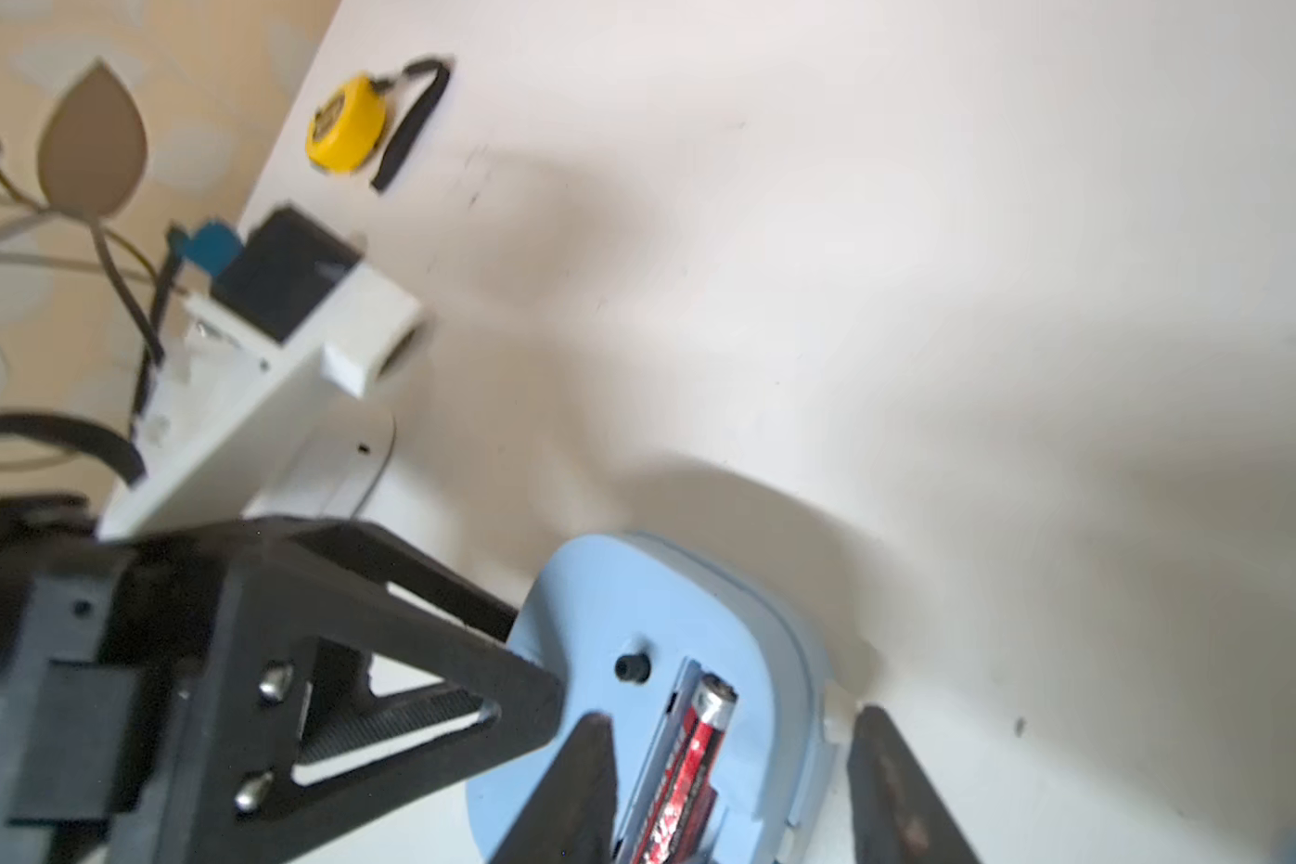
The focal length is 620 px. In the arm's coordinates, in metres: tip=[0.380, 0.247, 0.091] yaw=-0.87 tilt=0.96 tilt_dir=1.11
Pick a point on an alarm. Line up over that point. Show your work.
Alarm: at (577, 618)
Spot straight below the gripper: (875, 716)
Offset right in the picture ≈ -0.071 m
Offset up in the picture ≈ 0.021 m
Picture right, in the arm's axes = (cos(yaw), sin(yaw)) = (cos(-0.87), sin(-0.87)) = (0.645, -0.764)
Picture up, in the arm's axes = (-sin(yaw), cos(yaw)) = (0.764, 0.645)
Move = offset right × picture right + offset up × picture up = -0.071 × (0.645, -0.764) + 0.021 × (0.764, 0.645) = (-0.030, 0.068) m
Goal = tip + move = (0.380, 0.247) + (-0.030, 0.068) = (0.350, 0.315) m
Distance to move = √((-0.030)² + 0.068²) = 0.074 m
Lined up to begin with (within 0.02 m)? 0.074 ≥ 0.02, so no
